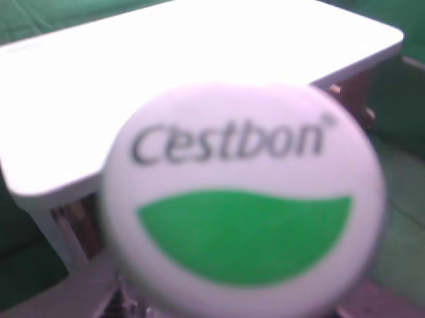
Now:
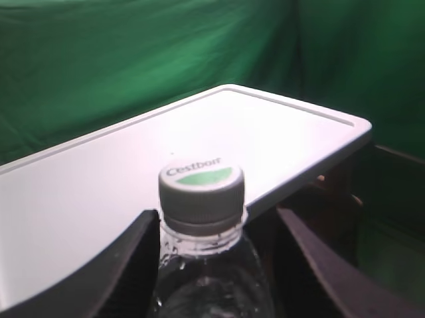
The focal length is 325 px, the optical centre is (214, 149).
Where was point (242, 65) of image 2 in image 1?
out of view
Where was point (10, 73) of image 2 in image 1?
out of view
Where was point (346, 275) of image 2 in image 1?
on the gripper
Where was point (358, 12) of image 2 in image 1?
out of view
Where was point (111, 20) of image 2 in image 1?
out of view
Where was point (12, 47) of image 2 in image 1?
out of view
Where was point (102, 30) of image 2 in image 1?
out of view
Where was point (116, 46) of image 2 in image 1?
out of view
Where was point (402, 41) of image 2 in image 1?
out of view
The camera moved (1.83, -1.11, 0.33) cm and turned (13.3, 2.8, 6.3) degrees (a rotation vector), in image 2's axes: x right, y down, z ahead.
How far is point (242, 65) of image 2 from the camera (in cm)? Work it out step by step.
In image 1: out of view, so can't triangulate
Estimated depth ~ 78.4 cm
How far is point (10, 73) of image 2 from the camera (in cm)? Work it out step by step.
In image 1: out of view, so can't triangulate
Estimated depth ~ 52.4 cm
